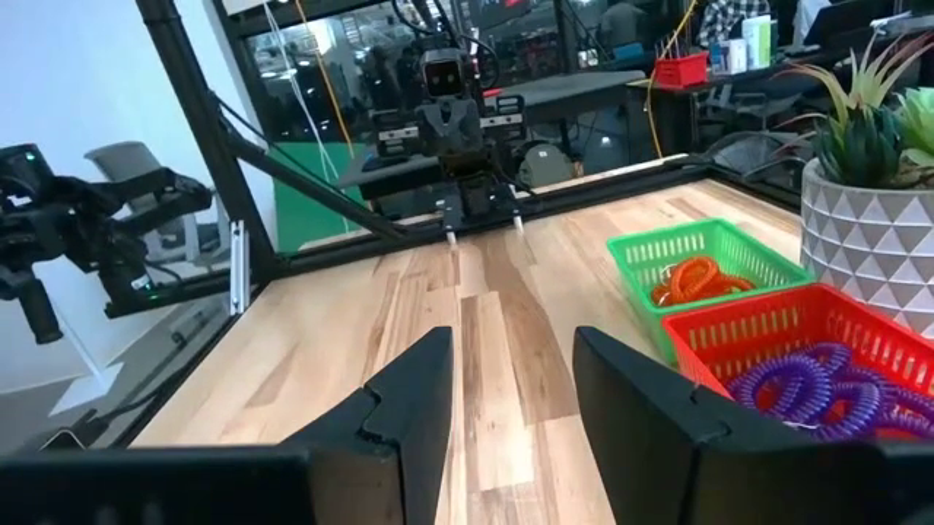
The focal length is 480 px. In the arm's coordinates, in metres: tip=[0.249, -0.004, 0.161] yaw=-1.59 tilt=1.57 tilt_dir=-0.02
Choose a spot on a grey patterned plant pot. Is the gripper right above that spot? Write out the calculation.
Grey patterned plant pot: at (867, 234)
Where the gripper would land: below the image
Offset right in the image ≈ 0.209 m
Offset up in the image ≈ 0.169 m
Image right, in the arm's axes = (cos(yaw), sin(yaw)) = (cos(-1.59), sin(-1.59)) = (-0.019, -1.000)
Image up, in the arm's axes = (-sin(yaw), cos(yaw)) = (1.000, -0.019)
Move = offset right · image right + offset up · image up = 0.209 · (-0.019, -1.000) + 0.169 · (1.000, -0.019) = (0.165, -0.212) m
Goal = tip + move = (0.249, -0.004) + (0.165, -0.212) = (0.414, -0.216) m
Distance to move = √(0.165² + (-0.212)²) = 0.269 m
Lined up (within 0.02 m)? 0.269 ≥ 0.02, so no
